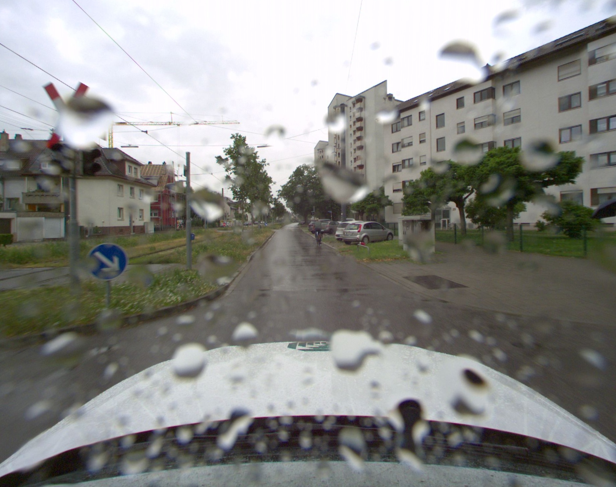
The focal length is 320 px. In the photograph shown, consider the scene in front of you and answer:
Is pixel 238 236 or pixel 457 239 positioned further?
pixel 238 236

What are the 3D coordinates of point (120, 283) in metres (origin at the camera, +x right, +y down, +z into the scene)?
(-4.12, 0.85, 7.24)

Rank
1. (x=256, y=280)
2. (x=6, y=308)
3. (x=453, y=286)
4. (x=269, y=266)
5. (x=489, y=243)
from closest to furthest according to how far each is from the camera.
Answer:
(x=6, y=308), (x=453, y=286), (x=256, y=280), (x=269, y=266), (x=489, y=243)

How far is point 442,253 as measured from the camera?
1290 centimetres

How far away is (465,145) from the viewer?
3425cm

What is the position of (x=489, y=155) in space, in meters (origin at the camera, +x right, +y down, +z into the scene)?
(9.02, -4.30, 15.68)

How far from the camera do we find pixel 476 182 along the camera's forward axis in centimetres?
1623

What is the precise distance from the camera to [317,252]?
20575 mm

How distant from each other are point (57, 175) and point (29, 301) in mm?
37954

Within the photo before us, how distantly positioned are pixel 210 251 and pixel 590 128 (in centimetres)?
3162

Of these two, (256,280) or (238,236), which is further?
(238,236)

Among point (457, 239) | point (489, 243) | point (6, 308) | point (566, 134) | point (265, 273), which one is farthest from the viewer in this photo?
point (566, 134)

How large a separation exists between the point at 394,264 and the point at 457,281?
310cm

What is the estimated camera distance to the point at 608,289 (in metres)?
6.75

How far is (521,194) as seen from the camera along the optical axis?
1531 centimetres

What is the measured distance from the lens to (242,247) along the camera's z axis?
15.7 metres

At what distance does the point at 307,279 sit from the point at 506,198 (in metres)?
12.4

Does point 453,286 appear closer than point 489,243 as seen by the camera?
Yes

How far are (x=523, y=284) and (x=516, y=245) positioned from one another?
8.09 metres

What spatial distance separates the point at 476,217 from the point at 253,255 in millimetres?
17031

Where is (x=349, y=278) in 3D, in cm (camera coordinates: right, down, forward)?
(109, 88, 851)

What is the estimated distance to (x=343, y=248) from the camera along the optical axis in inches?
666

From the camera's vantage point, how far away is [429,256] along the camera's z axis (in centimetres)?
1252
